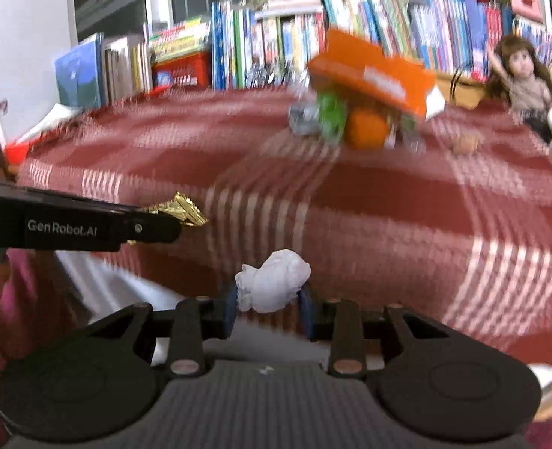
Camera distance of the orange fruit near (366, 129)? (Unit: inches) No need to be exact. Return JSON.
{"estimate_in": 11}

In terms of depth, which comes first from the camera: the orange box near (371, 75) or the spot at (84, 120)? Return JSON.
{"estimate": "orange box near (371, 75)"}

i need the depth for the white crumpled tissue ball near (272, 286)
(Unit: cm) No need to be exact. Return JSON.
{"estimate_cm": 13}

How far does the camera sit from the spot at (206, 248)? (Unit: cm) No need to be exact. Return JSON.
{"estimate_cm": 24}

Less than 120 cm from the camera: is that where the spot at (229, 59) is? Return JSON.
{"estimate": true}

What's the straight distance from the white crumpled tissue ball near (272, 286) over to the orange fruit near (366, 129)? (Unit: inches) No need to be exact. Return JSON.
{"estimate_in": 8}

